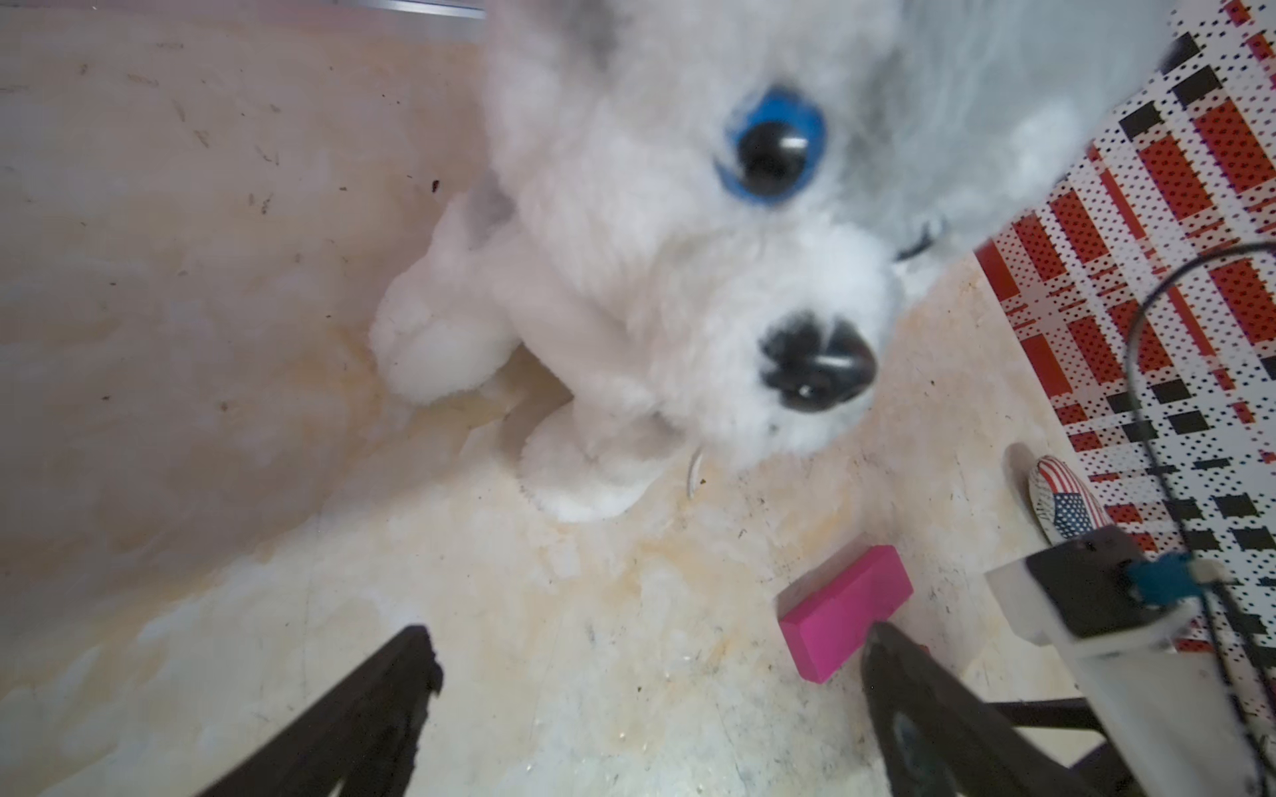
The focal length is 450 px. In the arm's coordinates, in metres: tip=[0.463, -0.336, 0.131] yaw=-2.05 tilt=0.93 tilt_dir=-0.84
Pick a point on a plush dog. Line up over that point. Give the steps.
Plush dog: at (689, 242)
Where the gripper would land: (529, 616)
Gap right in the image ≈ -0.015 m, after correcting for the viewing angle (in raw pixels, the point is right of the landing spot)
Gap up in the image ≈ 0.059 m
Image right, in the arm's axes = (cos(yaw), sin(yaw)) = (cos(-2.05), sin(-2.05)) = (-0.461, -0.887)
Image up, in the arm's axes = (-sin(yaw), cos(yaw)) = (0.887, -0.461)
Move = gap right * image right + gap up * image up = -0.015 * (-0.461, -0.887) + 0.059 * (0.887, -0.461) = (0.059, -0.014) m
New position = tip + move = (0.463, -0.336) + (0.059, -0.014) = (0.522, -0.350) m
Distance to move = sqrt(0.059^2 + (-0.014)^2) = 0.061 m
Lined up before moving (within 0.02 m)? 0.061 >= 0.02, so no
